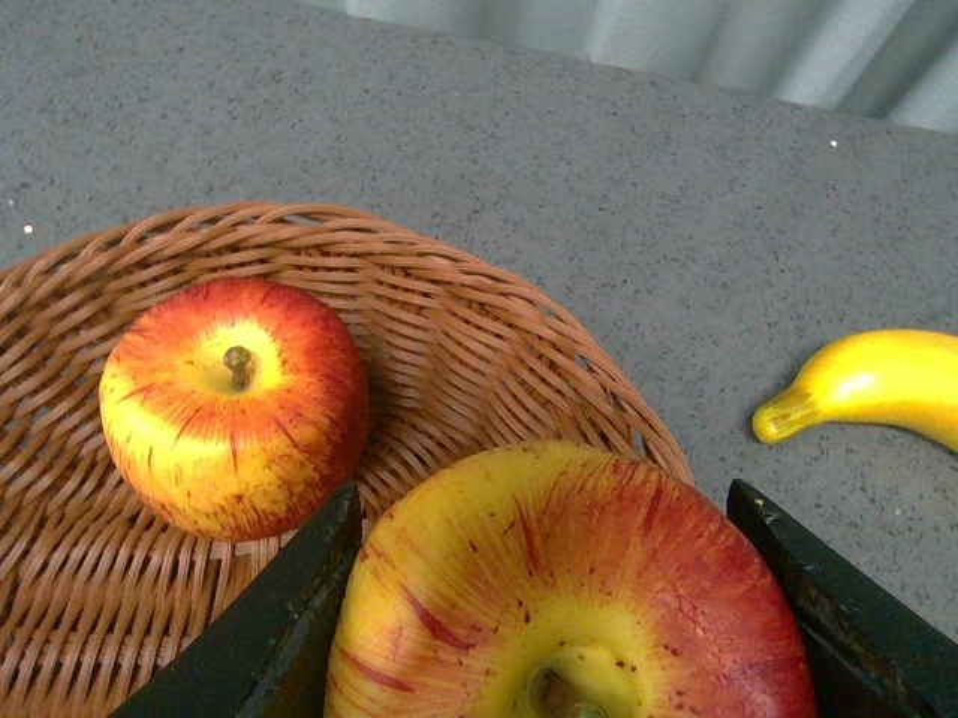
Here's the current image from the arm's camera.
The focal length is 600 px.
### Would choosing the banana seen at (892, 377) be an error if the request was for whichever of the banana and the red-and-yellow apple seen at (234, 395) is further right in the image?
no

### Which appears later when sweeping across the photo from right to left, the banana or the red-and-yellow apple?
the red-and-yellow apple

